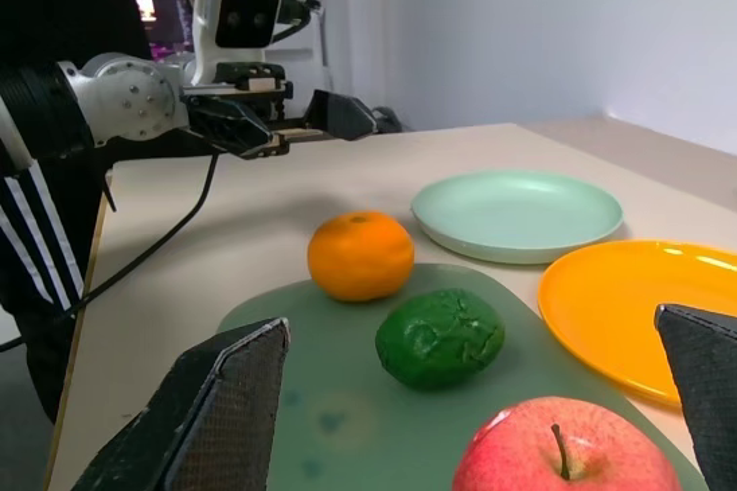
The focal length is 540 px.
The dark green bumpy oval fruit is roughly 6.5 centimeters across.
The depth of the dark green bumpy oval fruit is 27.0 centimeters.
